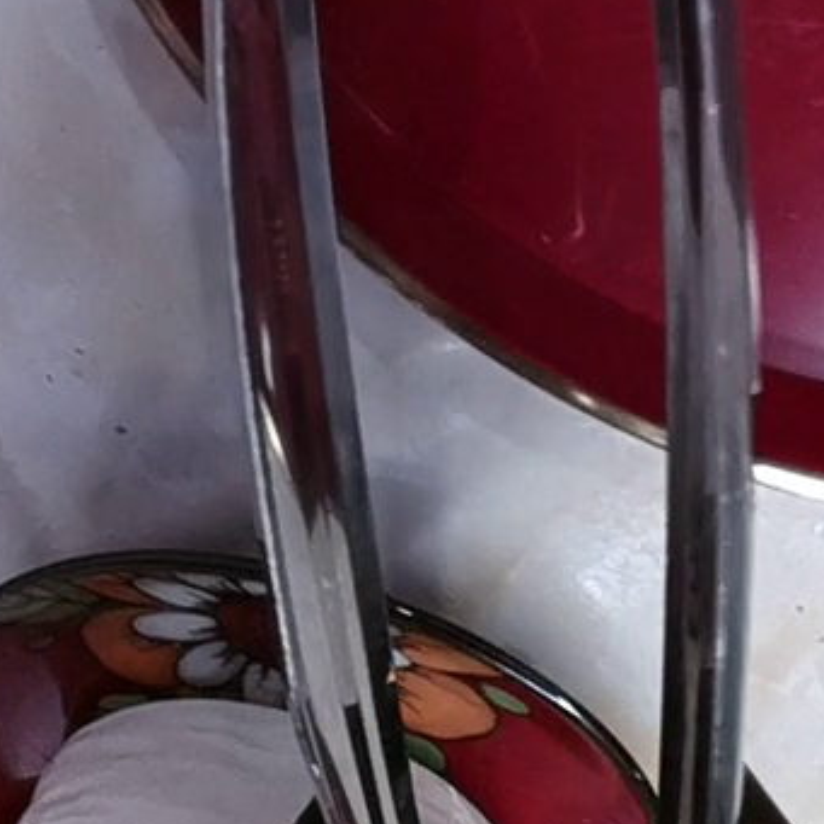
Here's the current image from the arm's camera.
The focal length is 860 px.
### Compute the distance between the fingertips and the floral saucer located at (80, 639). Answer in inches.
3.5 inches away.

